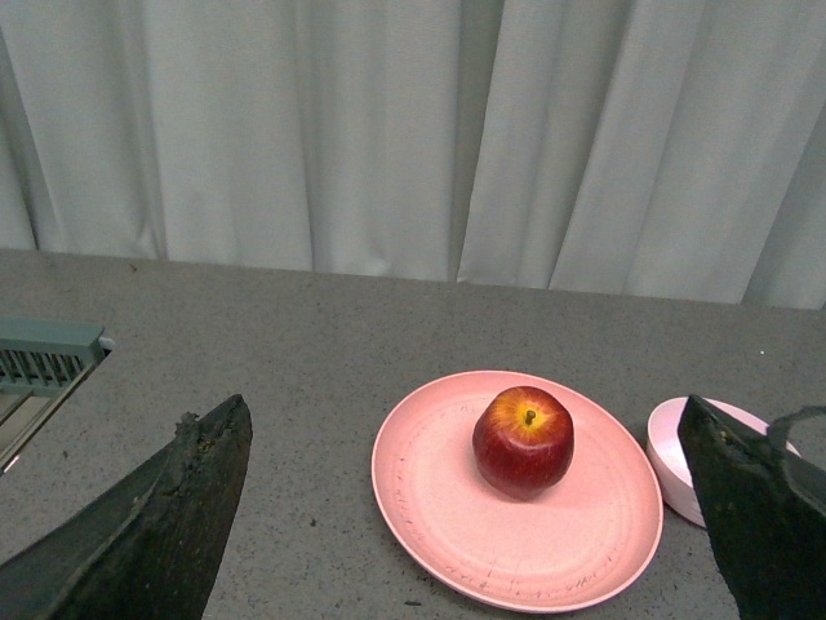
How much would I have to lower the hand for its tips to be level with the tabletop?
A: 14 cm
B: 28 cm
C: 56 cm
B

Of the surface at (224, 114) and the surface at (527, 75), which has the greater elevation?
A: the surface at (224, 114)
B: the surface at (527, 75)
B

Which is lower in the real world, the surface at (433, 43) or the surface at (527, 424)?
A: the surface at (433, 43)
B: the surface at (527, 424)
B

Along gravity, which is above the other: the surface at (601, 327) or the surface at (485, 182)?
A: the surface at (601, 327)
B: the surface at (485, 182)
B

